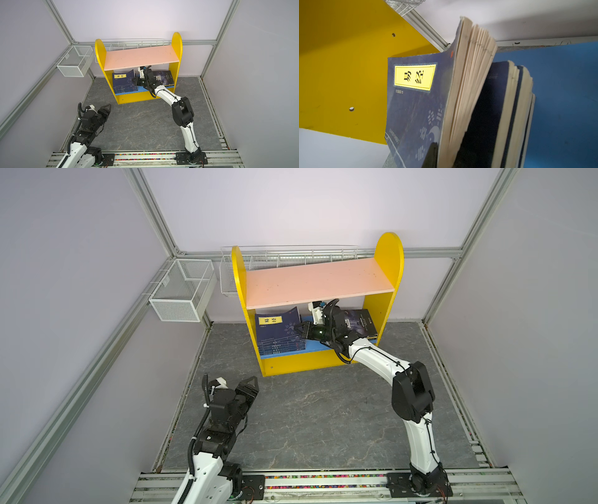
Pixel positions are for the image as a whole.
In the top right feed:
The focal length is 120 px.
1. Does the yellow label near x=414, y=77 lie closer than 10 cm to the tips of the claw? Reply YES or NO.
YES
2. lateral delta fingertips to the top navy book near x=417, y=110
2.6 cm left or so.
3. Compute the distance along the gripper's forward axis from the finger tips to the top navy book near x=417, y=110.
Something like 4.5 cm.
